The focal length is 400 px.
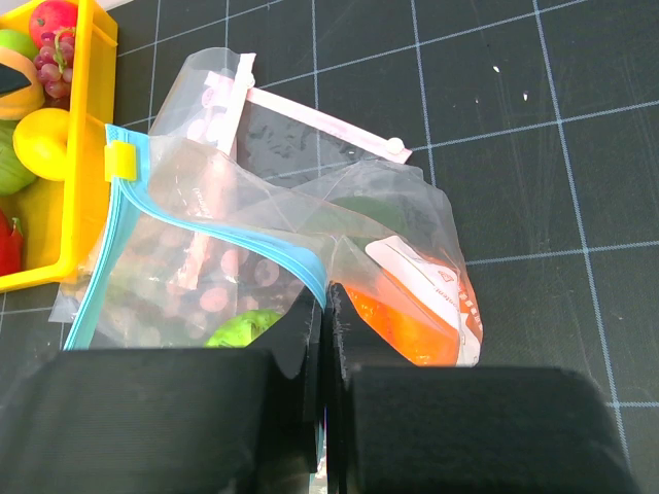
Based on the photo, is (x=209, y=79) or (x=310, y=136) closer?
(x=310, y=136)

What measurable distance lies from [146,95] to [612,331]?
0.529 m

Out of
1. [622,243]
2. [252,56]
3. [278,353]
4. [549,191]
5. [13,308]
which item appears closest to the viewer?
[278,353]

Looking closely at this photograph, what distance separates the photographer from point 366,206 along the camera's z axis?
0.342m

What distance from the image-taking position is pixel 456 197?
0.337 metres

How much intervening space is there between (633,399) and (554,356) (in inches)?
2.06

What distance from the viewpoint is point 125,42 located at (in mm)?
522

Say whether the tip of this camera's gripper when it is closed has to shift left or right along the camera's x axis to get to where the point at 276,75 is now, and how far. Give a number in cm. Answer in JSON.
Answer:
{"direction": "left", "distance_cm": 5.6}

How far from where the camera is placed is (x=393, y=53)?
15.27 inches

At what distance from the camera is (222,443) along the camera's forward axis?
0.030 meters

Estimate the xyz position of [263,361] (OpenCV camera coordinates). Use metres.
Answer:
(-0.006, 0.010, 0.036)

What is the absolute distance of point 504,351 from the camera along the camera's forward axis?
0.985 feet

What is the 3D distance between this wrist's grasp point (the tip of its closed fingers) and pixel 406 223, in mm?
194

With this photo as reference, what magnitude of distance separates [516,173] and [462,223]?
2.32 inches

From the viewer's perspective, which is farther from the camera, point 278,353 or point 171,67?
point 171,67

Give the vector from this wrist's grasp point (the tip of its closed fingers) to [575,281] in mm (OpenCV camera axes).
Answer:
(183, 8, 146)

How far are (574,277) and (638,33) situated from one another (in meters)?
0.205

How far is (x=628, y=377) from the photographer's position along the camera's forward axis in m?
0.272

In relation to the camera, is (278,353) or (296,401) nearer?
(296,401)

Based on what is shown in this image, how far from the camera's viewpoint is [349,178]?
36.5 centimetres

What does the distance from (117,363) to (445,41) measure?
1.354ft

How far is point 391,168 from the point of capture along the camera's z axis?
14.08 inches

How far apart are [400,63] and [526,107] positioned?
0.407 feet

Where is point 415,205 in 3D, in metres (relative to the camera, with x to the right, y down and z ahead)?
(0.070, -0.034, 0.338)

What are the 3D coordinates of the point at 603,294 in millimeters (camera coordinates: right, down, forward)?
(196, 35, 287)

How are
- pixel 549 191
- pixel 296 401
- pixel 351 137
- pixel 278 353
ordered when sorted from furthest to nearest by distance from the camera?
pixel 351 137
pixel 549 191
pixel 278 353
pixel 296 401

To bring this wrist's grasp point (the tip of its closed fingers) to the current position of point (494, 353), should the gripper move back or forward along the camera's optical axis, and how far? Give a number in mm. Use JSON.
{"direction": "forward", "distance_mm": 153}
